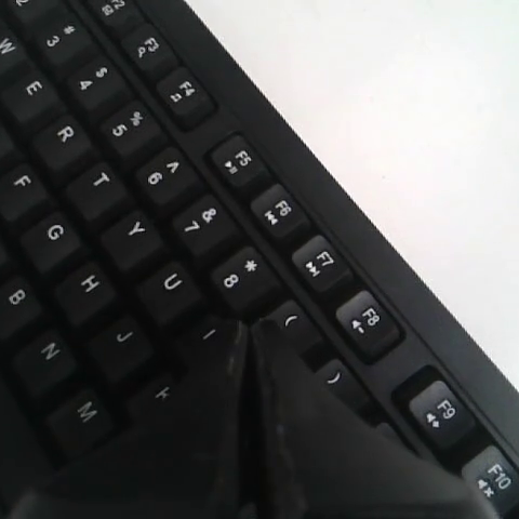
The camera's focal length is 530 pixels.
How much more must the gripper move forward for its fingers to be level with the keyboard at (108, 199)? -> 1.9 inches
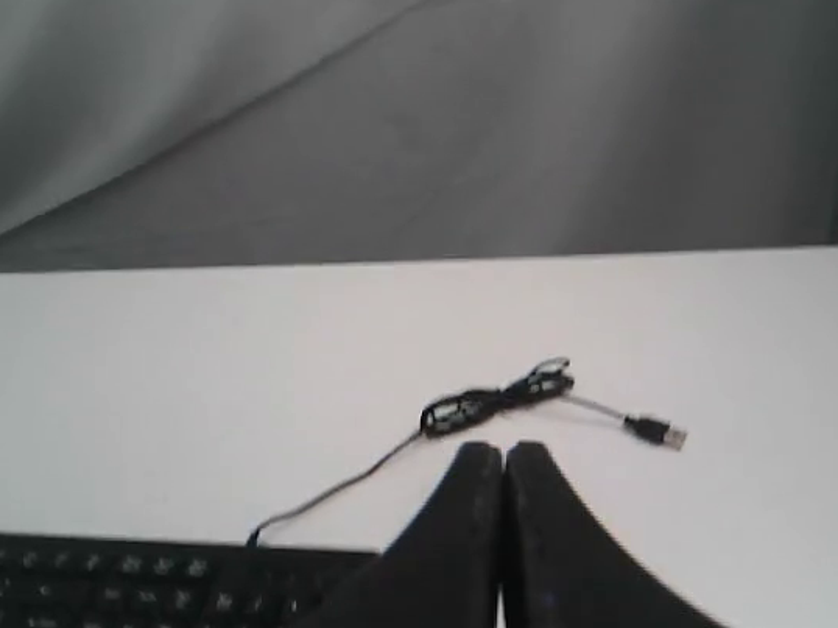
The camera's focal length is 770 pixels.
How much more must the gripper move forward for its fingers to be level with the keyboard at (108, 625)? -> 8.4 inches
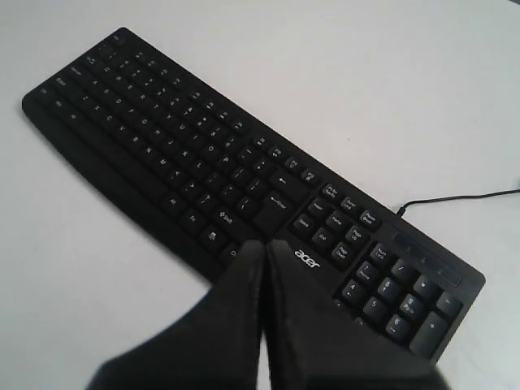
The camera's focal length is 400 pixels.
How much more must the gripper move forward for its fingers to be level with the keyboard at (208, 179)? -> 9.1 inches
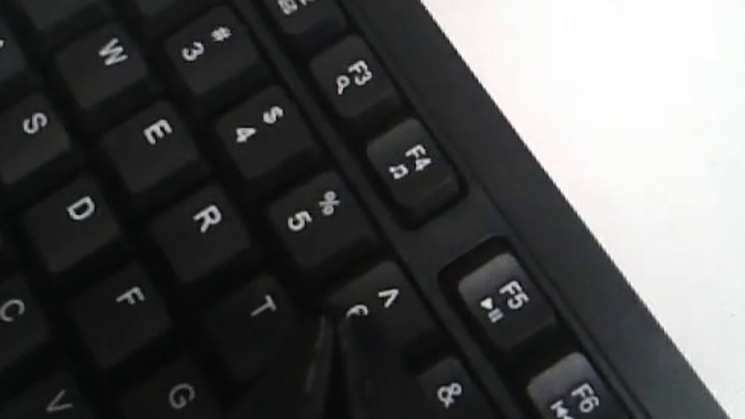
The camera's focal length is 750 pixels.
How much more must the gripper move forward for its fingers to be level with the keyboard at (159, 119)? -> 1.3 inches
